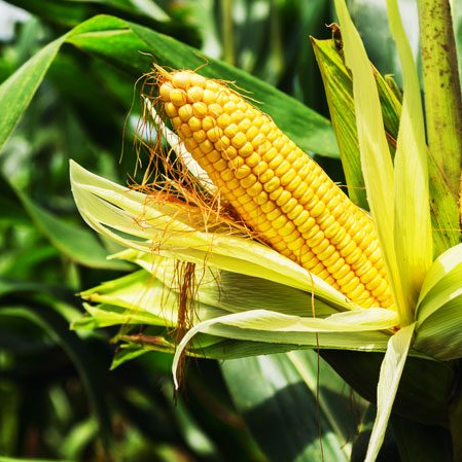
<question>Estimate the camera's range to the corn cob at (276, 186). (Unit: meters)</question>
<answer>0.417 meters.</answer>
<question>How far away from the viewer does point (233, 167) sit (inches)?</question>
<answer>16.1 inches.</answer>
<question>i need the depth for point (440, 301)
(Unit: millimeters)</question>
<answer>396 millimeters.</answer>
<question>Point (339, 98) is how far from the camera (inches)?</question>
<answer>16.9 inches.</answer>
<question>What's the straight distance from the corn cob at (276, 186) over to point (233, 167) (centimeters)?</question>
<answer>2.6 centimeters.</answer>
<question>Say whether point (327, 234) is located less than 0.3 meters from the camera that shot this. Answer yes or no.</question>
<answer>No.</answer>
